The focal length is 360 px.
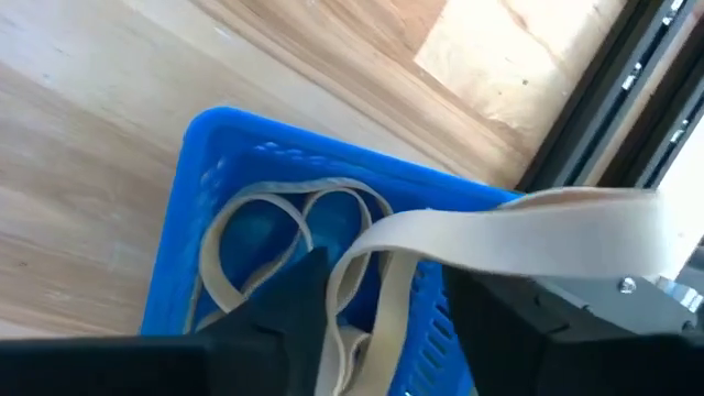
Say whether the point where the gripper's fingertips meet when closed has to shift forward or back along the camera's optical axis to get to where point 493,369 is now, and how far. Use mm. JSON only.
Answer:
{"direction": "back", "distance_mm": 33}

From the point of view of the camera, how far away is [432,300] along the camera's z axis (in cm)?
15.8

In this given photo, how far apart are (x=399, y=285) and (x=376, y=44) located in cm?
10.1

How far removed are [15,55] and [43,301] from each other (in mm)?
86

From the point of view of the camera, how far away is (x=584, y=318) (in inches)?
2.52

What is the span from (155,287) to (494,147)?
16.1 cm

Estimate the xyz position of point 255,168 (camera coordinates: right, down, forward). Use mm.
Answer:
(-39, -11, 135)

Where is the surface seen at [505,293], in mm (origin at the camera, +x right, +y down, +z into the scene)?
(30, 20, 74)

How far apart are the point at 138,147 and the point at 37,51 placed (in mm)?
39

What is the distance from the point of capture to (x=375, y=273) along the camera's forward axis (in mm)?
163

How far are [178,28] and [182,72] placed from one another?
15mm

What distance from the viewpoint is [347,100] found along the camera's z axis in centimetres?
15.1

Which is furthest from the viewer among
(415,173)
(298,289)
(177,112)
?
(177,112)

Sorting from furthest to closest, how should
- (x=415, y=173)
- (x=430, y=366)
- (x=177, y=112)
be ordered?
(x=430, y=366) → (x=177, y=112) → (x=415, y=173)

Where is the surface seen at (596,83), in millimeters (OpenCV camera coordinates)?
(124, -60, 185)

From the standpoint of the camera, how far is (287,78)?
0.140 m

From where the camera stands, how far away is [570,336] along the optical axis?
0.187 ft

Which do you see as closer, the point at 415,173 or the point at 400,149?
the point at 415,173

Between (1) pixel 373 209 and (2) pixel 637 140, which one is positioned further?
(2) pixel 637 140

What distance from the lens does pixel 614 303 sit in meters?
0.211

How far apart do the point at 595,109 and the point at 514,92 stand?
0.043 meters

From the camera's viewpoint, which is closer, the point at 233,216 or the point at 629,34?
the point at 233,216

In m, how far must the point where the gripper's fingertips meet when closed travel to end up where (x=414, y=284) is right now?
0.062

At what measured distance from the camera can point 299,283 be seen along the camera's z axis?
7.8 cm

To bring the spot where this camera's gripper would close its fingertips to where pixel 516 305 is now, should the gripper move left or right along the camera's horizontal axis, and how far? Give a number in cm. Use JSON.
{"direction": "right", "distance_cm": 2.0}

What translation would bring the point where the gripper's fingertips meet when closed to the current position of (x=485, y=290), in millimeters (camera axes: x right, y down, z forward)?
(17, 2, -31)

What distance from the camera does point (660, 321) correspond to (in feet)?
0.774
